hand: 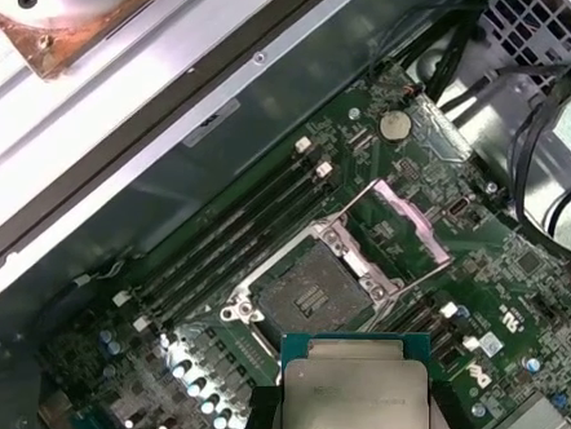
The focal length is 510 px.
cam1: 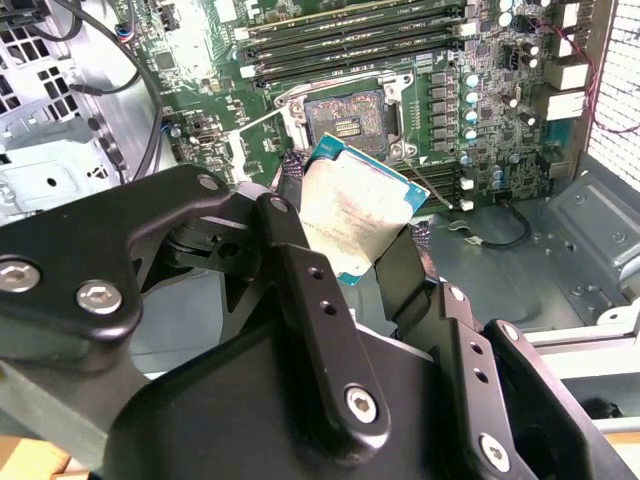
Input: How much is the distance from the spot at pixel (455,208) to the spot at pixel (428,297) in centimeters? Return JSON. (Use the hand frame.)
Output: {"answer_cm": 5.8}
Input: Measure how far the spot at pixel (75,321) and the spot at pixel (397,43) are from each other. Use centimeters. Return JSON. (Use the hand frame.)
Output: {"answer_cm": 27.6}
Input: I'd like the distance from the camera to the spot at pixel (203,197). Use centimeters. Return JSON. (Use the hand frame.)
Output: {"answer_cm": 32.3}
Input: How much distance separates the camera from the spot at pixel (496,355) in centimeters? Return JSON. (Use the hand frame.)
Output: {"answer_cm": 31.6}
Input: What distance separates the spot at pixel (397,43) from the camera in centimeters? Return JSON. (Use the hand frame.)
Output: {"answer_cm": 33.0}
